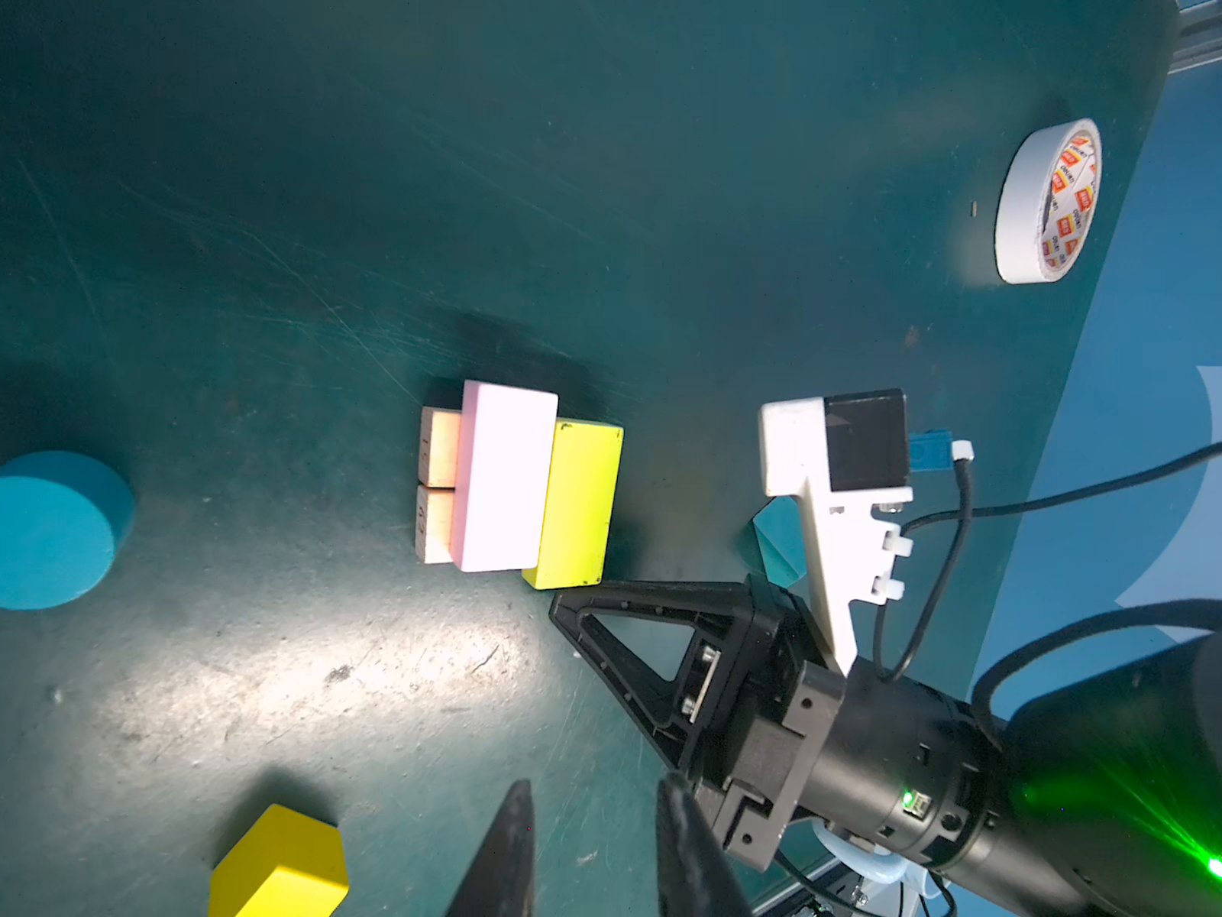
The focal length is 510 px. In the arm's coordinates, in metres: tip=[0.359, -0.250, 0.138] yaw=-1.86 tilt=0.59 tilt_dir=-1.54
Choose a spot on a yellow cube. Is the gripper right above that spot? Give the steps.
Yellow cube: at (281, 873)
Spot straight below the gripper: (409, 567)
Error right in the image ≈ -0.055 m
Error up in the image ≈ -0.080 m
Image right, in the arm's axes = (cos(yaw), sin(yaw)) = (cos(-1.86), sin(-1.86)) = (-0.285, -0.958)
Image up, in the arm's axes = (-sin(yaw), cos(yaw)) = (0.958, -0.285)
Move = error right × image right + error up × image up = -0.055 × (-0.285, -0.958) + (-0.080) × (0.958, -0.285) = (-0.061, 0.075) m
Target = tip + move = (0.359, -0.250) + (-0.061, 0.075) = (0.298, -0.175) m
Length of the move = √((-0.061)² + 0.075²) = 0.097 m
Lined up (within 0.02 m)? 0.097 ≥ 0.02, so no
